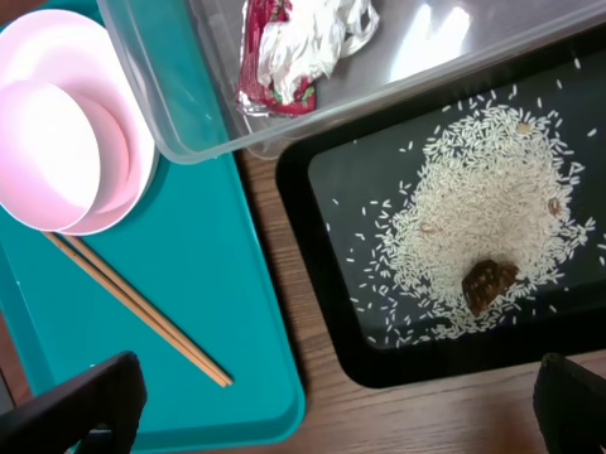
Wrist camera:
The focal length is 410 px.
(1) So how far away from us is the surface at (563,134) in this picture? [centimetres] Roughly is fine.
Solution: 26 centimetres.
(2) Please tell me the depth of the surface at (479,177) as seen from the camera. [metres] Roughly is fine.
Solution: 0.28 metres.
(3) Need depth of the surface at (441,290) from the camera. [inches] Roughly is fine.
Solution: 12 inches.
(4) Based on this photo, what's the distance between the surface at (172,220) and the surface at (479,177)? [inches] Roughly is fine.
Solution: 10 inches.
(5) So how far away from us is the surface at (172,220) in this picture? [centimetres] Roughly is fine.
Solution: 37 centimetres.
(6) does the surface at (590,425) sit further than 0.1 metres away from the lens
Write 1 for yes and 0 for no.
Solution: 0
